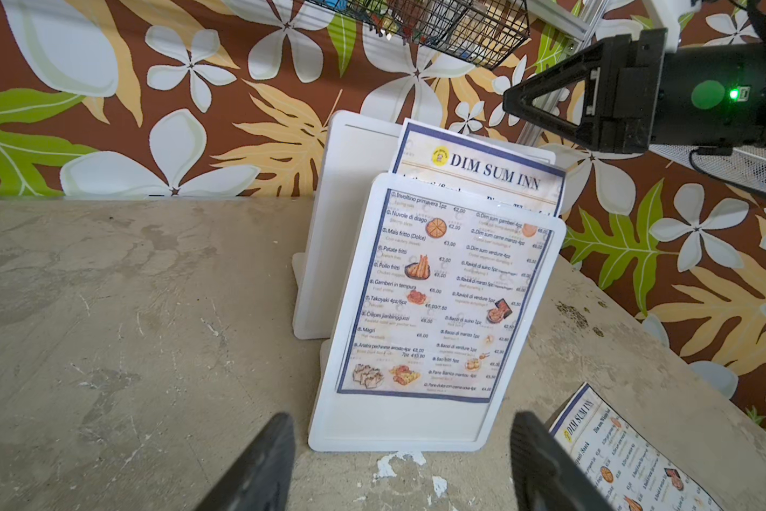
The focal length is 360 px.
1. Needed: the hand-frame displacement taking the fingertips to the menus near 440,157. Answer in a sentence.
Measured from the fingertips in the gripper frame, the menus near 440,157 lies 23 millimetres to the right, 13 millimetres up and 189 millimetres forward.
2. aim check on the menu near 455,260, tolerance 40 millimetres
Write 1 for yes and 0 for no.
0
3. How far away does the menu near 455,260 sit from the point where this was shot? Answer in a sentence.
In camera coordinates, the menu near 455,260 has a depth of 275 millimetres.
